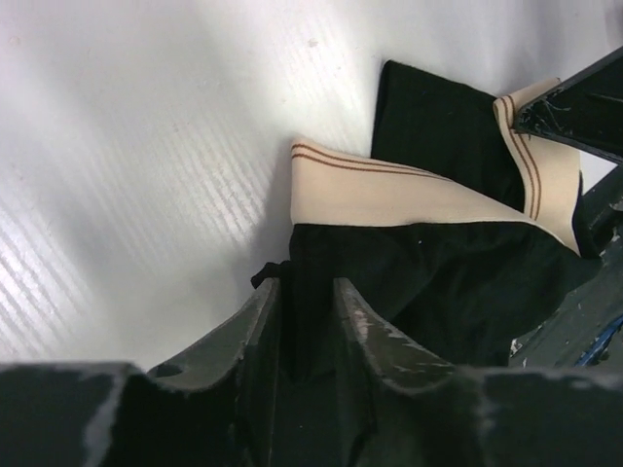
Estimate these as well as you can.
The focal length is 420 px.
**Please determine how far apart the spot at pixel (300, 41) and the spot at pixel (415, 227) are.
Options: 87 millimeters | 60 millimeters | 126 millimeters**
87 millimeters

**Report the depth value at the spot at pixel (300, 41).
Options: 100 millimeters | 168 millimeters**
168 millimeters

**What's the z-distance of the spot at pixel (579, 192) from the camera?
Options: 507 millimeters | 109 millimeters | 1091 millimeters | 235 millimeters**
235 millimeters

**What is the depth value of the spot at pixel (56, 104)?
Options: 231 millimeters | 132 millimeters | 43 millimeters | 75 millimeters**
132 millimeters

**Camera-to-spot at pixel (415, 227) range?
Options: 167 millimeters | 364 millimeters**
167 millimeters

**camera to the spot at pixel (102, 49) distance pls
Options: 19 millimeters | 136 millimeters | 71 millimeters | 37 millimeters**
136 millimeters

